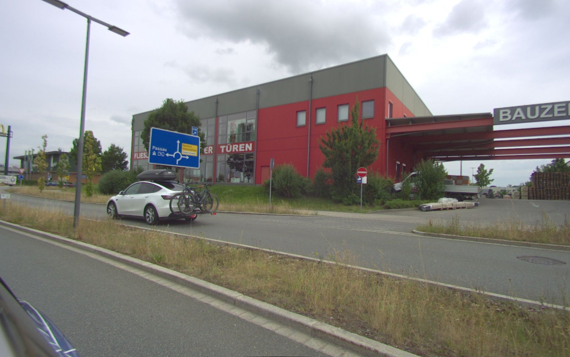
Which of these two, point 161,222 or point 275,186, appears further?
point 275,186

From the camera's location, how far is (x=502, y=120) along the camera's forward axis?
1962cm

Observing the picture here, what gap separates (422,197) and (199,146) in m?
16.3

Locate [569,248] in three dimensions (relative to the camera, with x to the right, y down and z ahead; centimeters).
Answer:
(657, 157, 673)

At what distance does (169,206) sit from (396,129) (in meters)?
19.5

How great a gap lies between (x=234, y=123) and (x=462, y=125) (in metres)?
23.2

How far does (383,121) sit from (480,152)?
16.8m

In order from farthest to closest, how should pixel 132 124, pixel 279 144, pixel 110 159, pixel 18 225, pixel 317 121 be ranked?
pixel 110 159
pixel 132 124
pixel 279 144
pixel 317 121
pixel 18 225

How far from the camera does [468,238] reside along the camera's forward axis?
7.92m

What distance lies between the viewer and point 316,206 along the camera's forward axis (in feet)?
65.8

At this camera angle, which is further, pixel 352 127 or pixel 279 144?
pixel 279 144

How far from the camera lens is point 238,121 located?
34.9m

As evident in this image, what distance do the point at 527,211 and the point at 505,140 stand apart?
13.2 m

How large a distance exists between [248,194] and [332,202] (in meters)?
8.29

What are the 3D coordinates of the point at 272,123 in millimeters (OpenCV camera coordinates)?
(-866, -5496, 30975)

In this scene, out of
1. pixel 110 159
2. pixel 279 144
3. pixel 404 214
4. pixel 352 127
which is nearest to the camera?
pixel 404 214

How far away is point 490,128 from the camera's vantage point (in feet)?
79.1

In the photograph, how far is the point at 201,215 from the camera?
9755 mm

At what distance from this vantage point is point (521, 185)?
49.7 metres

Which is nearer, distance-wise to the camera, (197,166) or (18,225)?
(18,225)

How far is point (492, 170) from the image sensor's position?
2095 inches

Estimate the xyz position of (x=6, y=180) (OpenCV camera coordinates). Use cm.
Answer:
(-5481, 60, 5931)

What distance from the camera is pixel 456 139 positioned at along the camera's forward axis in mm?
25521
